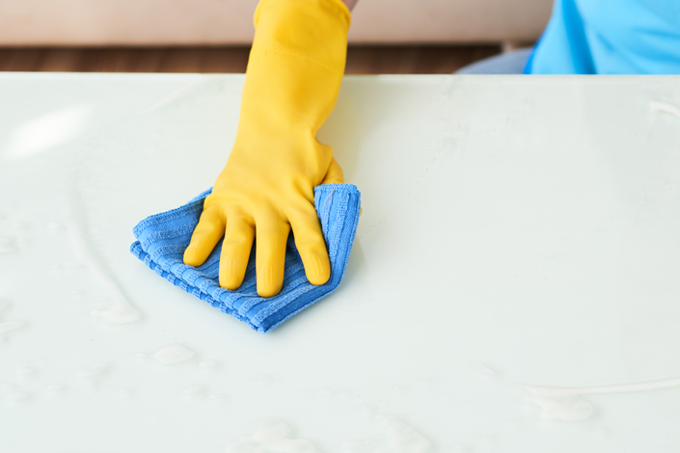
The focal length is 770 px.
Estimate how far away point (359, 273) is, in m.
0.64
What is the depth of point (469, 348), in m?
0.58
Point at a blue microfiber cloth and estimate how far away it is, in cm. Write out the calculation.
Position in the image: (245, 298)
Opposite edges: (135, 255), (351, 248)
Size in pixels = sqrt((351 - 135)**2 + (255 - 248)**2) = 216 px
True size ~ 17.5 cm
Distance from the camera = focal length * true size / size in pixels = 770 * 17.5 / 216 = 62.4 cm
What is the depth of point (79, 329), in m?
0.59
